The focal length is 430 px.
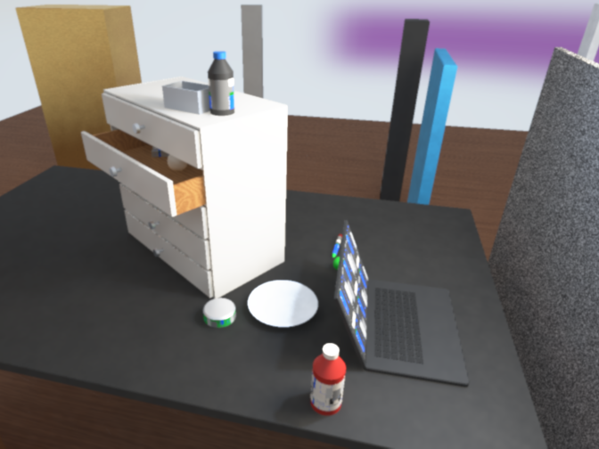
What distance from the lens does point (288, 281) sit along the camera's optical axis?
1254 millimetres

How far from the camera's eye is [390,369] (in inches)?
39.66

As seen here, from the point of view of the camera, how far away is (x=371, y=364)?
101.6 centimetres

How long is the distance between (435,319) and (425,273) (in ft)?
0.713

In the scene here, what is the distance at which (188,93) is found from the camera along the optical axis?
1.032 meters

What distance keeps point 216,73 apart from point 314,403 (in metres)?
0.762

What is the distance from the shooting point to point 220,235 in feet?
3.699

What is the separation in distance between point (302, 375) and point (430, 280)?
1.772 feet

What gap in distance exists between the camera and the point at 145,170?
1.013 metres

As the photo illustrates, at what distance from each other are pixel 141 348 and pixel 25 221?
0.865m

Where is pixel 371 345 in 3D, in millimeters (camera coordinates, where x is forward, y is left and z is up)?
(1069, -174, -295)

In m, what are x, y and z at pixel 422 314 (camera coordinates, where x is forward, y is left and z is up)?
(1.175, -0.327, -0.239)

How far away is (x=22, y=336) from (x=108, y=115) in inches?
26.00

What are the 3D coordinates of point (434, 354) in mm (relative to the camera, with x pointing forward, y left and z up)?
(1054, -320, -309)

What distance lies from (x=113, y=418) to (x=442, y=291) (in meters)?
1.393

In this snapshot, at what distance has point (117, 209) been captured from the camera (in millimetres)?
1635

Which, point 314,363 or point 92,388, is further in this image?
point 92,388

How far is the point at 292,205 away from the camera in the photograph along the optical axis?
1713mm

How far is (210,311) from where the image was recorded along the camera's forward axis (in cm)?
111.3
